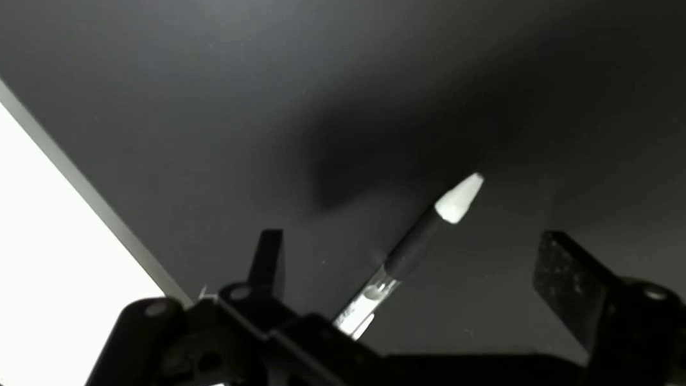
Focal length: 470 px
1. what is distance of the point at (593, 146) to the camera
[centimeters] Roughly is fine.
16
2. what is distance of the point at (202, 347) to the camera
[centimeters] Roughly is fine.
11
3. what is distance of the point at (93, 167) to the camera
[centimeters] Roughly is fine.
19
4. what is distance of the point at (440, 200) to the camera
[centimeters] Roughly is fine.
18
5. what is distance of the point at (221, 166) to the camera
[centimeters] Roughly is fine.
18
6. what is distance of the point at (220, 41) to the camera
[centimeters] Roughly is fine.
15
